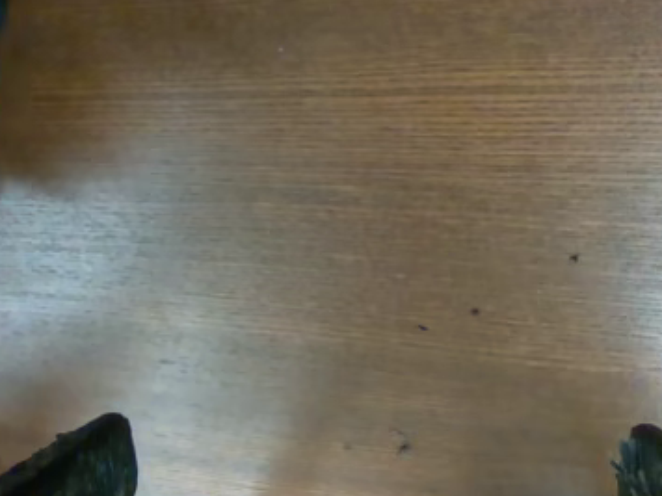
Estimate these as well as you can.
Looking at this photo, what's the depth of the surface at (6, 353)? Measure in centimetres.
~33.0 centimetres.
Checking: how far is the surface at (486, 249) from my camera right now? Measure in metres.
~0.217 metres.
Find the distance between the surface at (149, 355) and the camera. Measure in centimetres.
~29.7 centimetres.
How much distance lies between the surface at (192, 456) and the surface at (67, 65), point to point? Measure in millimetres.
~198 millimetres.
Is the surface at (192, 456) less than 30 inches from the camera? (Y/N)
Y.
